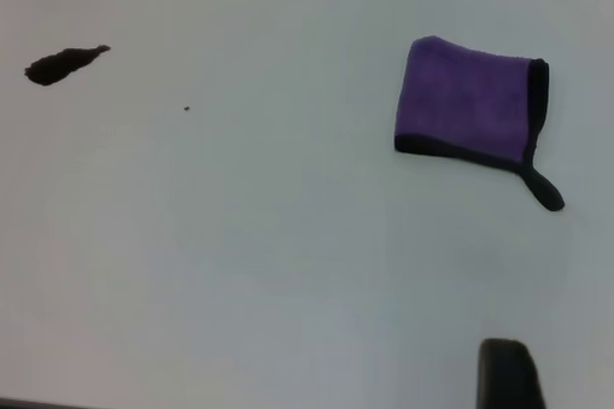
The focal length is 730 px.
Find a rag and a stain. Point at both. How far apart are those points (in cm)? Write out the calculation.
Rag: at (468, 104), depth: about 58.7 cm
Stain: at (66, 63), depth: about 61.1 cm
Gap across the image: about 33.1 cm
Depth gap = 61.1 - 58.7 = 2.4 cm
Distance = sqrt(gap across the image^2 + depth gap^2) = sqrt(33.1^2 + 2.4^2) = 33.2 cm
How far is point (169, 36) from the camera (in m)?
0.632
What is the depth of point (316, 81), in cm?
61.3
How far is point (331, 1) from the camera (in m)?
0.665
